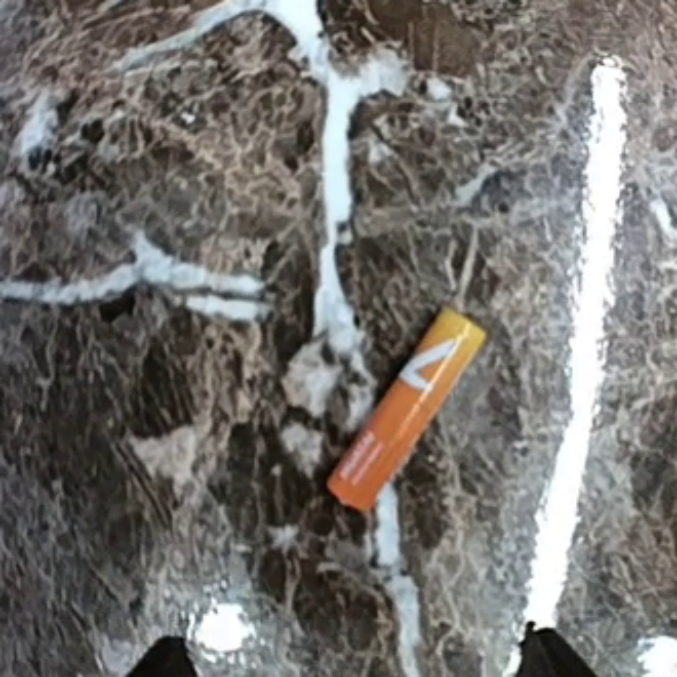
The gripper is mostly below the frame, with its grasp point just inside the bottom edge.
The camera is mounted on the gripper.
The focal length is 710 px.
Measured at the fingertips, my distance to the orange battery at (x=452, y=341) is 6.4 cm.
